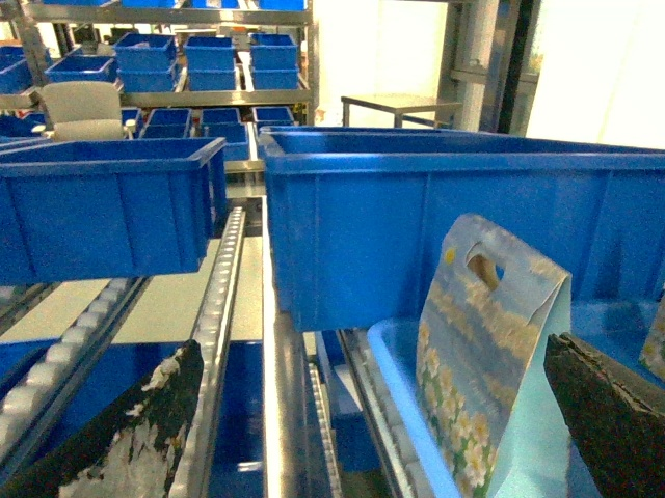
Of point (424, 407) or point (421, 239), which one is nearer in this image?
point (424, 407)

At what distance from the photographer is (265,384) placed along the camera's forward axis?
355 millimetres

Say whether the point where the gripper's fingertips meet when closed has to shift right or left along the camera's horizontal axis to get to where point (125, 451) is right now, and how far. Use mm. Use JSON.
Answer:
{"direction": "left", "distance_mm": 45}

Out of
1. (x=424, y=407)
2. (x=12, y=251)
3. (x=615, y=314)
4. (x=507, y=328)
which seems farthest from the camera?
(x=12, y=251)

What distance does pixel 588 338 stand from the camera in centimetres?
42.9

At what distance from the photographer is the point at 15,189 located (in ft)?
1.740

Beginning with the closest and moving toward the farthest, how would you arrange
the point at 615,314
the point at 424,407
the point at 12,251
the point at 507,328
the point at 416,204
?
the point at 507,328 < the point at 424,407 < the point at 416,204 < the point at 615,314 < the point at 12,251

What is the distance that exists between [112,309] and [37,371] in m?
0.154

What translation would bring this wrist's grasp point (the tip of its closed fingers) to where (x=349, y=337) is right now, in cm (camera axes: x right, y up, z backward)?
(-0.1, -6.2, -32.8)

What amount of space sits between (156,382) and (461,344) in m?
0.215

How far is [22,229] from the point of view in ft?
1.810

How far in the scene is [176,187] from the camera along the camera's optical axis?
0.570 m

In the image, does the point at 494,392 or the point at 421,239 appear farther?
the point at 421,239

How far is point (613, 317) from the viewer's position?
44.2cm

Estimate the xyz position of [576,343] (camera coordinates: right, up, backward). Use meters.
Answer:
(0.051, -0.019, -0.090)

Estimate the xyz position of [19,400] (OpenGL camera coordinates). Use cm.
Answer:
(-27.4, -12.4, -35.2)

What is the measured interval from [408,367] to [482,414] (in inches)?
6.17

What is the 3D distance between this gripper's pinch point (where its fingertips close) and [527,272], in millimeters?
143

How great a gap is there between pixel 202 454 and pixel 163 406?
0.264 meters

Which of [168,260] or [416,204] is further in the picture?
[168,260]

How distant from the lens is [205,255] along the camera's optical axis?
651 mm

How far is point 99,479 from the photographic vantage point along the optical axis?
0.063 metres

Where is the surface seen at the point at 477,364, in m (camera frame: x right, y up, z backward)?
(0.079, -0.064, -0.243)

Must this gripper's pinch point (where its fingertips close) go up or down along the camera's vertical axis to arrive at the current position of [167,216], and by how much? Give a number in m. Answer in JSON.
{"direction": "up", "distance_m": 0.077}

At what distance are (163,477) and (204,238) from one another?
0.590 meters

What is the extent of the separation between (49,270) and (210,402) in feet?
1.257

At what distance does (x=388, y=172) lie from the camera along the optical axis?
358 mm
